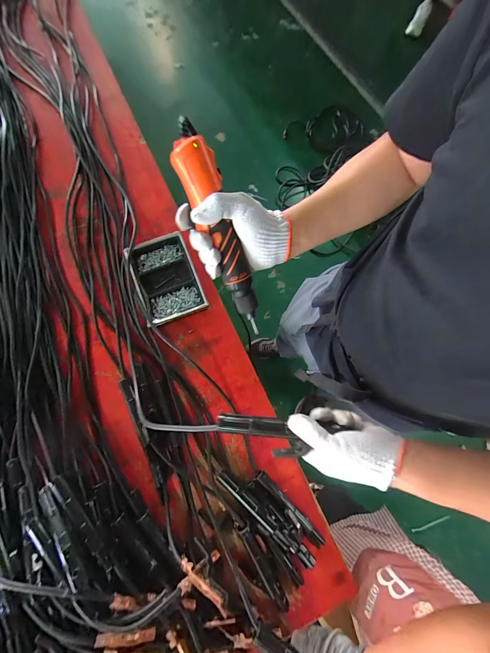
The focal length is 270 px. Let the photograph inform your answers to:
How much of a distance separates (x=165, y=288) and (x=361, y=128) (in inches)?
99.21

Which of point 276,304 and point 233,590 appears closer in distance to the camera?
point 233,590

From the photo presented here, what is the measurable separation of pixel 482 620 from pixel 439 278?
18.09 inches

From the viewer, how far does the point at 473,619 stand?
1.170ft

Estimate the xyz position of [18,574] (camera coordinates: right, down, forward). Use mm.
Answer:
(-395, 432, 468)

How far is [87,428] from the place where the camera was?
0.627 meters

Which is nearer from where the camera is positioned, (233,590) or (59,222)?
(233,590)

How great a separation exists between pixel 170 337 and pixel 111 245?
32.3 cm

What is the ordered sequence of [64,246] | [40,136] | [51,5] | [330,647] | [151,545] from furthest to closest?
[51,5] > [40,136] > [64,246] > [151,545] > [330,647]

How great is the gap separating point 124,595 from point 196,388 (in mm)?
389

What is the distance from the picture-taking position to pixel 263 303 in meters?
1.510

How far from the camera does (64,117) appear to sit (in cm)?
81.4

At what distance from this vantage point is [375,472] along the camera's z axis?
32.8 centimetres

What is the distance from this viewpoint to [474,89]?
21.4cm

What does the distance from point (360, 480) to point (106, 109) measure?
3.792ft

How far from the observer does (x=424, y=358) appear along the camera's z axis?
0.277 meters

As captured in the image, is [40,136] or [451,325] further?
[40,136]

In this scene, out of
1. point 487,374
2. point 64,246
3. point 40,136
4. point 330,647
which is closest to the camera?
point 487,374

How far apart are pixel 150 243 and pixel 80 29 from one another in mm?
883

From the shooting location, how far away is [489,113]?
20.3cm

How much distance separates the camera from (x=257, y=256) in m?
0.362

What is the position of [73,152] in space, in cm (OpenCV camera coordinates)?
(-49.6, -50.4, 77.8)

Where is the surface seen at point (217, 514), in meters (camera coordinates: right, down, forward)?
(-0.062, 0.423, 0.604)
